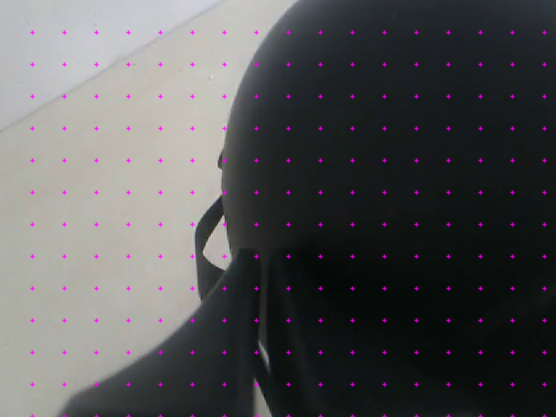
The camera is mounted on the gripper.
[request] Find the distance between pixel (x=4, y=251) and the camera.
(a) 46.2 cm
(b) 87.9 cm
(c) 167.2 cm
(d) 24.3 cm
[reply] (a)
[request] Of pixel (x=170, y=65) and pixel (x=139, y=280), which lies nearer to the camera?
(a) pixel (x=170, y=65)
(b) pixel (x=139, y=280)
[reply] (b)
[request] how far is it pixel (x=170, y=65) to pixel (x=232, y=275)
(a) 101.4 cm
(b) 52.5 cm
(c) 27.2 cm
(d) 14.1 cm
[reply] (b)
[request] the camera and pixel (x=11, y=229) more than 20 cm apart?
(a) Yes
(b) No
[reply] (a)
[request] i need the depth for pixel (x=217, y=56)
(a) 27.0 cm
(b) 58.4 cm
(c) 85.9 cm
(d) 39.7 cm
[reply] (b)
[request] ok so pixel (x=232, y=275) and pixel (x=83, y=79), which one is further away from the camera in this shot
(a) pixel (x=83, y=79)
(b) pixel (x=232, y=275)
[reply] (a)
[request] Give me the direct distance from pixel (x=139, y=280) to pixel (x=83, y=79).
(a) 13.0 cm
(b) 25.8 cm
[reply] (b)
